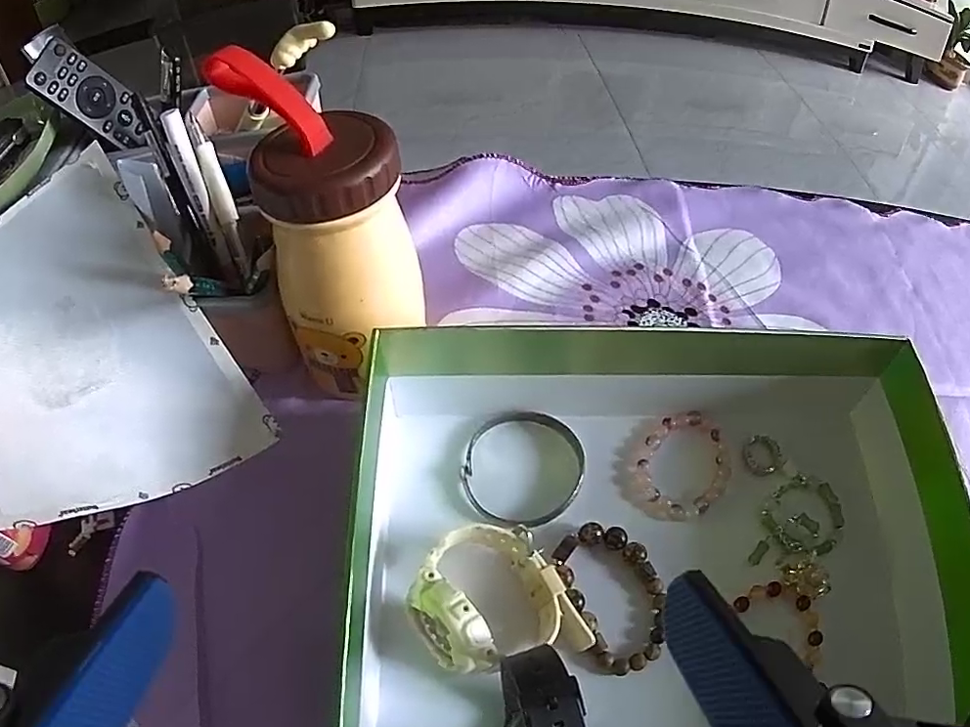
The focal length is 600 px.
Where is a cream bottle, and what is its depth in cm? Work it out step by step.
Location: (344, 254)
Edge pixels: (273, 228), (398, 186)
Span in pixels = √((398 - 273)² + (228 - 186)²) = 132 px
Actual span ≈ 5.2 cm
Distance from the camera = focal length · actual span / span in pixels = 600 · 5.2 / 132 = 23.6 cm
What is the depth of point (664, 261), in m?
0.36
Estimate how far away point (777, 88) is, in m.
1.30
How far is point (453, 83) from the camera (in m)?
1.32
